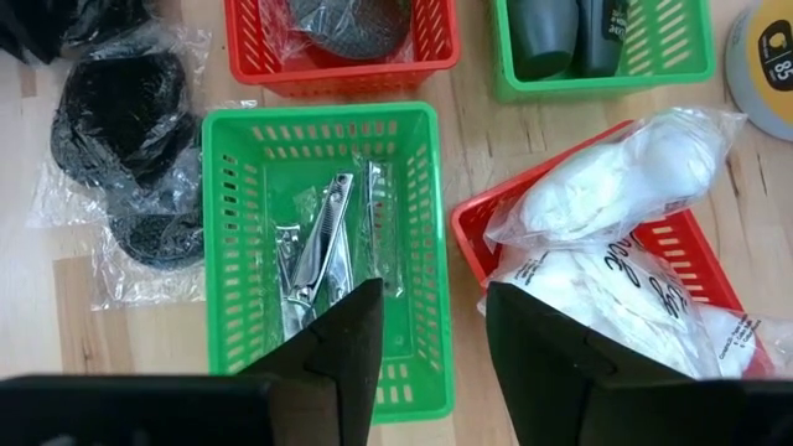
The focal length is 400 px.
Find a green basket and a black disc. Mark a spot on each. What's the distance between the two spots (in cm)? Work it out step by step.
Green basket: pixel (276, 149), depth ≈ 22.7 cm
Black disc: pixel (125, 123), depth ≈ 22.9 cm
Gap in the image plane ≈ 8.9 cm
Depth gap = 22.9 − 22.7 = 0.2 cm
Total distance = √(gap in the image plane² + depth gap²) = √(8.9² + 0.2²) = 8.9 cm
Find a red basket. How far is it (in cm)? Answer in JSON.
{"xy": [312, 76], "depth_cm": 19.5}
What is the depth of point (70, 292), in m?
0.235
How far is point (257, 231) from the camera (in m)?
0.232
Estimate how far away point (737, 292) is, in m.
0.263
